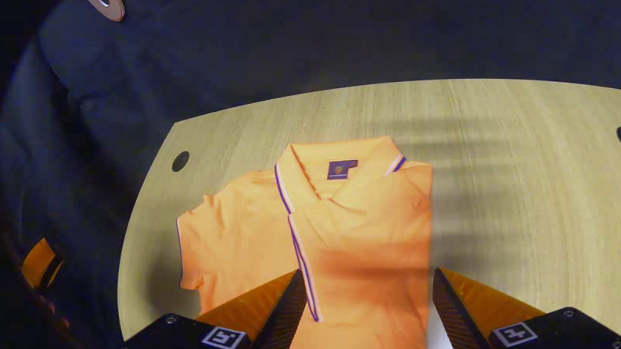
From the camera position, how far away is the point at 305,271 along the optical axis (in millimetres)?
262

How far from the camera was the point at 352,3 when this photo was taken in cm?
25.3

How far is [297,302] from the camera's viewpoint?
0.426 feet

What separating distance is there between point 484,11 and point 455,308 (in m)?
0.37

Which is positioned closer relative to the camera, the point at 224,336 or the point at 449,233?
the point at 224,336

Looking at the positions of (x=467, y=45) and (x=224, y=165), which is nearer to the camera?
(x=467, y=45)

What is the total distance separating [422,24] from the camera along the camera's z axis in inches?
10.16

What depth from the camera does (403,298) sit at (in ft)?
0.68

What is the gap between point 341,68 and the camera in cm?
38.0

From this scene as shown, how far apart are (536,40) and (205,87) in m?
0.62

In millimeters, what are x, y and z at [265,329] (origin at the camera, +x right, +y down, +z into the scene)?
(-23, 74, 87)

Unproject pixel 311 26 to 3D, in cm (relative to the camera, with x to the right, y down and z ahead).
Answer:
(-1.0, -24.2, 30.5)

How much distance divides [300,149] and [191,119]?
40.7 centimetres

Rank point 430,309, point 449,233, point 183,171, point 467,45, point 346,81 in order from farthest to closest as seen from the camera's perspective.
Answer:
point 183,171 > point 346,81 > point 467,45 > point 449,233 > point 430,309

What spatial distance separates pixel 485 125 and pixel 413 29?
0.19 m

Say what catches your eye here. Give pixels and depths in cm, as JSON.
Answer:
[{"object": "wooden table", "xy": [547, 197], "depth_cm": 19.0}, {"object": "orange polo shirt", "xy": [360, 229], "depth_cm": 26.2}]

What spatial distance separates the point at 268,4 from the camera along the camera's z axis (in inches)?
10.72

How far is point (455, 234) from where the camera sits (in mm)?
224
